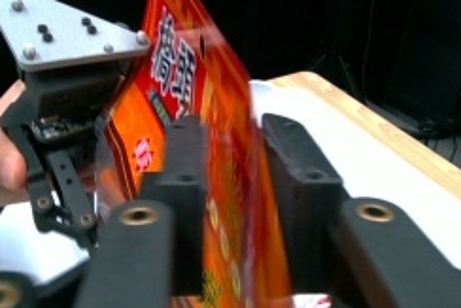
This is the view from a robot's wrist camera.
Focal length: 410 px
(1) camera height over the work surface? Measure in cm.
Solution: 31.2 centimetres
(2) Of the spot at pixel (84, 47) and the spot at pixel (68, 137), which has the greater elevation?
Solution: the spot at pixel (84, 47)
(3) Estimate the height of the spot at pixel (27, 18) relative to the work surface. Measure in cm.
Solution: 24.7 centimetres
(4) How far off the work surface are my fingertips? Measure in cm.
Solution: 24.9 centimetres
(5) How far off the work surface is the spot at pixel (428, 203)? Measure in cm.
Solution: 0.0 centimetres
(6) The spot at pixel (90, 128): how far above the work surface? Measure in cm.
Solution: 18.9 centimetres
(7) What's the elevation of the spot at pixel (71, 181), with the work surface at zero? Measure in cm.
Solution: 17.6 centimetres
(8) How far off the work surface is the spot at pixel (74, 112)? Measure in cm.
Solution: 19.6 centimetres
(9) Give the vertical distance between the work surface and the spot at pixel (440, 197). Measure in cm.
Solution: 0.0 centimetres
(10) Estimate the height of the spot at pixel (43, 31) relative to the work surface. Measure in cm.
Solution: 24.4 centimetres
